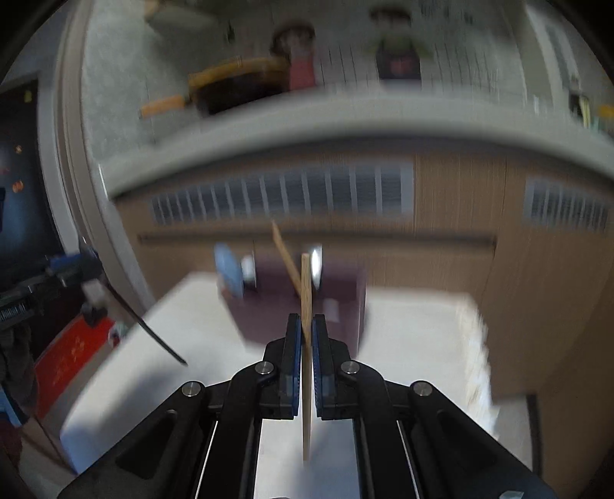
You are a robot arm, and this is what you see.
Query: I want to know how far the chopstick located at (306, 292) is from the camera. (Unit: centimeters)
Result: Estimated at 13.0 centimeters.
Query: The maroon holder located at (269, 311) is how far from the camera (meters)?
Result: The maroon holder located at (269, 311) sits about 0.273 meters away.
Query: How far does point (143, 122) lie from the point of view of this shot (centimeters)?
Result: 57.8 centimeters from the camera.
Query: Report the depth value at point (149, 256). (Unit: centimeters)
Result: It's 60.6 centimeters away.
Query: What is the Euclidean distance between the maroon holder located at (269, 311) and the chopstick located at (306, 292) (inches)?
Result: Estimated: 6.1 inches.
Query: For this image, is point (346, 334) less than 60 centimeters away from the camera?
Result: yes
